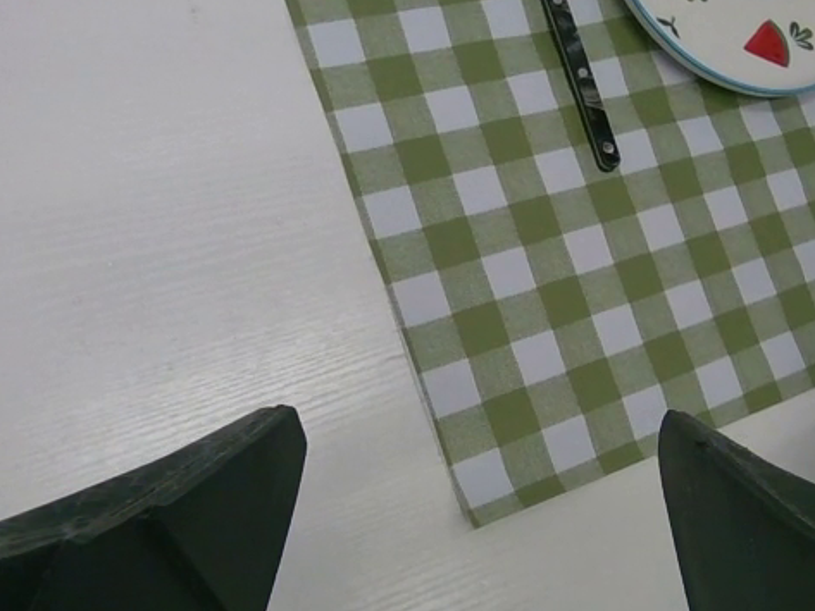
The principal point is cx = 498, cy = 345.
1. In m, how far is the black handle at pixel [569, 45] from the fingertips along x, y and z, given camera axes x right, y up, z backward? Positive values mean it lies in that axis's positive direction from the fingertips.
(0.045, 0.189, -0.237)
